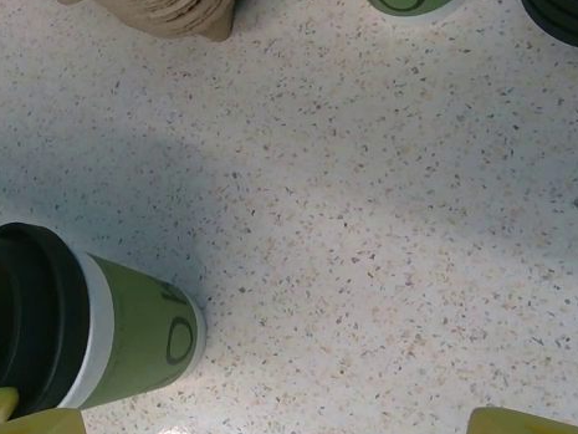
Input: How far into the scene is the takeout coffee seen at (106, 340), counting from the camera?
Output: The takeout coffee seen at (106, 340) sits about 196 millimeters away.
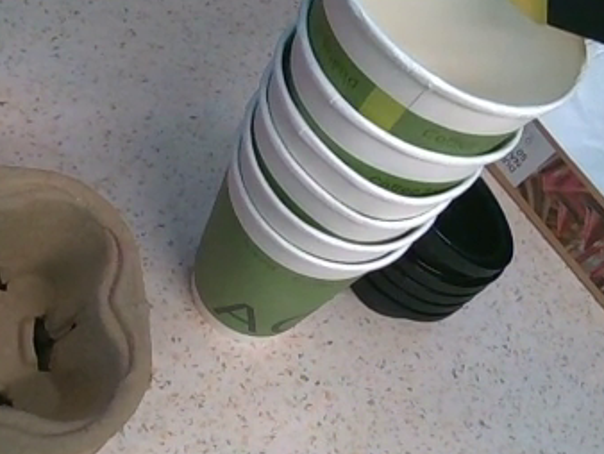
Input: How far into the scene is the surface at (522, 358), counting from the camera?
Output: The surface at (522, 358) sits about 437 millimeters away.
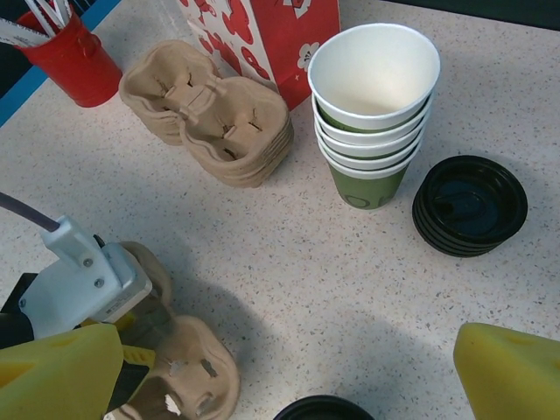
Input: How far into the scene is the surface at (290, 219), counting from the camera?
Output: The surface at (290, 219) sits about 397 millimeters away.
